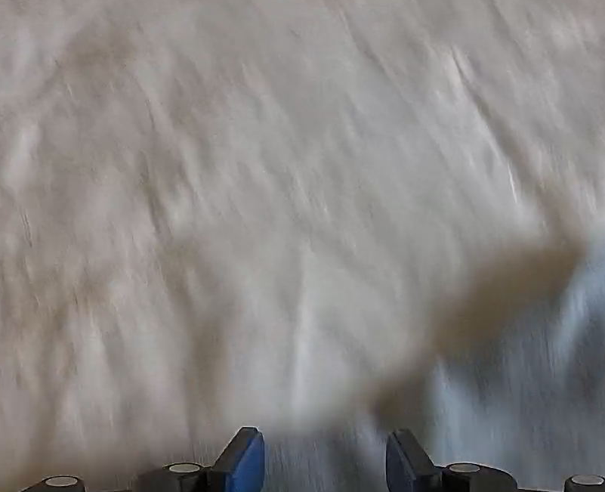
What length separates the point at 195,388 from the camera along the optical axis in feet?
0.666

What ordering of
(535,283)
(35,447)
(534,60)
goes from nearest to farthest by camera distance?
(35,447) < (535,283) < (534,60)

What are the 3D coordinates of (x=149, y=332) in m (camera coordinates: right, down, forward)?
(-0.060, 0.033, 0.214)

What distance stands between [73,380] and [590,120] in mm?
322

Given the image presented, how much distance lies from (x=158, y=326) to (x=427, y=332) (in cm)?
10.8

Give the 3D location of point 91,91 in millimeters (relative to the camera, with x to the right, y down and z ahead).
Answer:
(-112, -84, 280)

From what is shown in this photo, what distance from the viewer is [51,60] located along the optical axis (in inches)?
11.54

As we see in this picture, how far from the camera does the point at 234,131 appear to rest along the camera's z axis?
0.897ft

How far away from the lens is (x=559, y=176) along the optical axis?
28.8 cm

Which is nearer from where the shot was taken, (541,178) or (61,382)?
(61,382)

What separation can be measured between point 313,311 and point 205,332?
4.4cm

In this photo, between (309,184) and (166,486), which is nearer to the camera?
(166,486)

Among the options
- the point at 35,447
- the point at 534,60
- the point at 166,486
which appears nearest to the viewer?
the point at 166,486

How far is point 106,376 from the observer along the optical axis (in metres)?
0.201

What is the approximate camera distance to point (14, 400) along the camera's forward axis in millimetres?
187

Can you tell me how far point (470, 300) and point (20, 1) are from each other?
13.58 inches

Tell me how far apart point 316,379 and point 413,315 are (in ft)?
0.167

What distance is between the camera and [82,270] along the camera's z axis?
8.75 inches

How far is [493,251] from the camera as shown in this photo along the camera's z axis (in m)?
0.253

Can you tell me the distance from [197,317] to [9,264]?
0.086 meters

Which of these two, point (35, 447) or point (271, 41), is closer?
point (35, 447)

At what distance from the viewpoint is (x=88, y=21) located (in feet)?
1.037

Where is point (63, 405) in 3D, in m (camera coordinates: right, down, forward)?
(-0.090, 0.057, 0.191)
